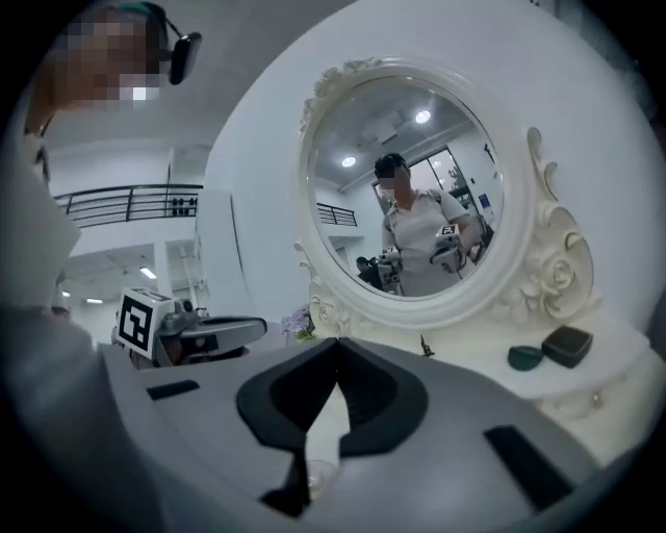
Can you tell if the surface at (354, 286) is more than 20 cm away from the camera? yes
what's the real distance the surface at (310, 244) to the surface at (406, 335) about 32.6 cm
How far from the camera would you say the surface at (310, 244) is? about 42.9 cm
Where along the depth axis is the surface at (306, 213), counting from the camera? about 43.9 cm
